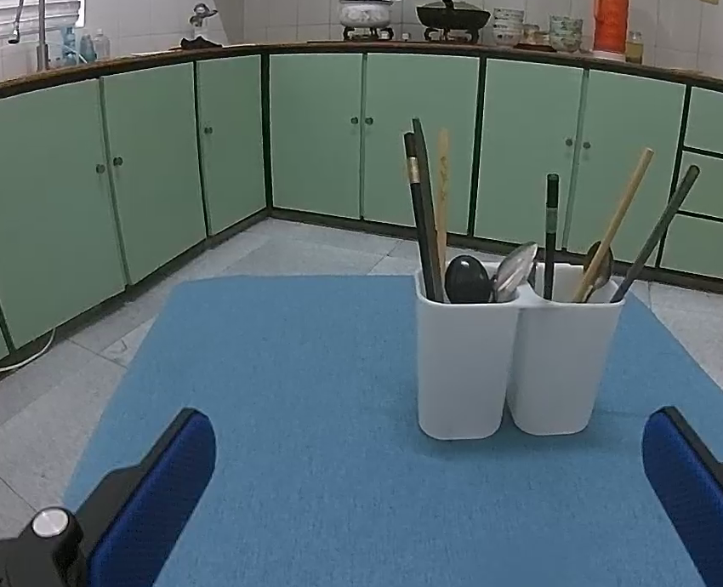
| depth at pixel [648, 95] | 1.46 m |
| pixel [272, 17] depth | 2.51 m |
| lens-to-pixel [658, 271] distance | 1.71 m |
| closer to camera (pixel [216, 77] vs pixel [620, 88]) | Pixel [620, 88] |
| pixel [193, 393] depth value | 0.45 m |
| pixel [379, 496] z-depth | 0.35 m |
